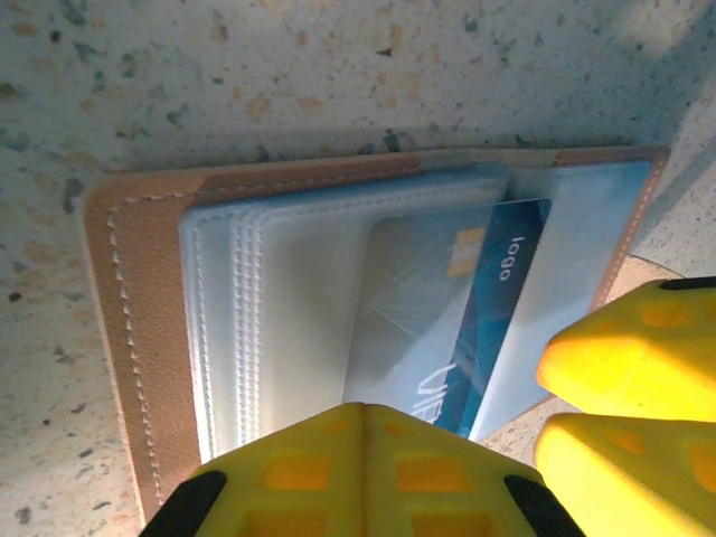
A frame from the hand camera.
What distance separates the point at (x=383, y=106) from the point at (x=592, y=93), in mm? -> roughly 67 millimetres
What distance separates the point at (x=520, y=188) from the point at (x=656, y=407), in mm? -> roughly 64 millimetres
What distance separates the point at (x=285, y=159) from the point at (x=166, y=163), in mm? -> roughly 19 millimetres
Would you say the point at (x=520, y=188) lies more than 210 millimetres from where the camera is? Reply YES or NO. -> NO
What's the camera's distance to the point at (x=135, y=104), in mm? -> roughly 58 millimetres
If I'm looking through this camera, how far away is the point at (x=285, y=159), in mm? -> roughly 74 millimetres
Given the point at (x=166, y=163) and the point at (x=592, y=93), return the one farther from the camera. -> the point at (x=592, y=93)
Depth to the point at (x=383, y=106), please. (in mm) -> roughly 80 millimetres
